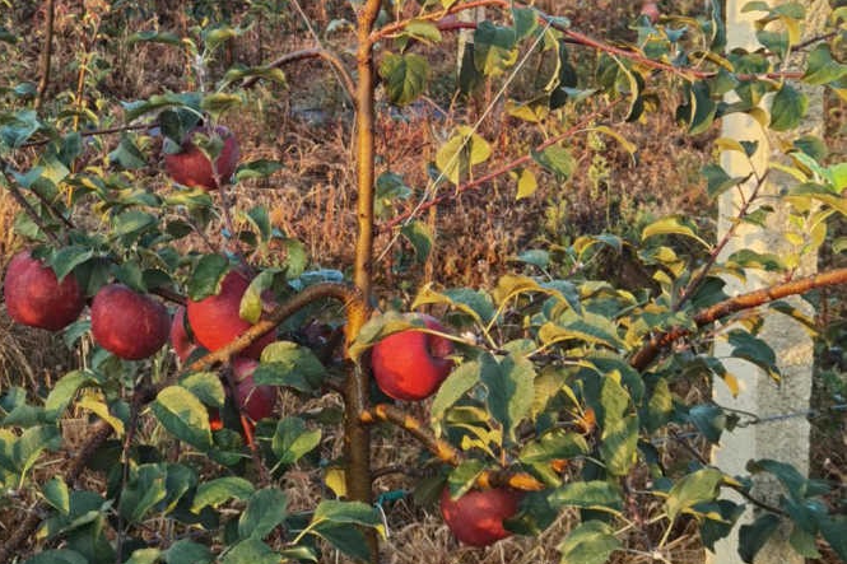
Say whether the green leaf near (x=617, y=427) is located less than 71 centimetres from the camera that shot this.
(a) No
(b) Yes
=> (a)
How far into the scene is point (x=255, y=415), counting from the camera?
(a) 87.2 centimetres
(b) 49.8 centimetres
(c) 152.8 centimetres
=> (c)
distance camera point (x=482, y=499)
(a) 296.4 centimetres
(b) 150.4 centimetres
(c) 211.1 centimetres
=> (b)
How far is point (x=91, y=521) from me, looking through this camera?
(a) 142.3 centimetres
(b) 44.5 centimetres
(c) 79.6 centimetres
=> (a)
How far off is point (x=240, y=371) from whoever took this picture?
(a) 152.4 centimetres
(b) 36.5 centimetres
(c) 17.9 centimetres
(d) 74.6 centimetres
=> (a)
